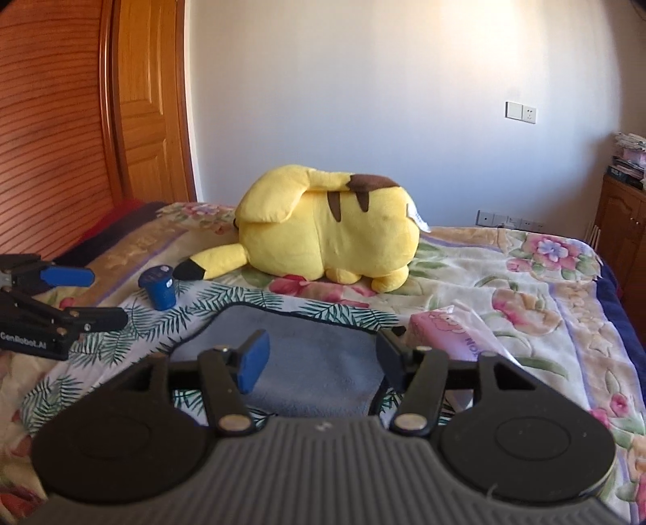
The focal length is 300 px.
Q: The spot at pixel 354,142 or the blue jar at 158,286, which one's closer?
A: The blue jar at 158,286.
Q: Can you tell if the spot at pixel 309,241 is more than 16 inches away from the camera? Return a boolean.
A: True
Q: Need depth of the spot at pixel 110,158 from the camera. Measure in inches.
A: Around 28 inches.
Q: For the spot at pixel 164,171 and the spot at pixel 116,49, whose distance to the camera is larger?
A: The spot at pixel 164,171.
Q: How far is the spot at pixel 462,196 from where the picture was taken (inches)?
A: Around 56 inches.
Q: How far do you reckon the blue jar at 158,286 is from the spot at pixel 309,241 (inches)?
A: Around 12 inches.
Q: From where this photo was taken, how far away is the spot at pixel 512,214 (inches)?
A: Around 53 inches.
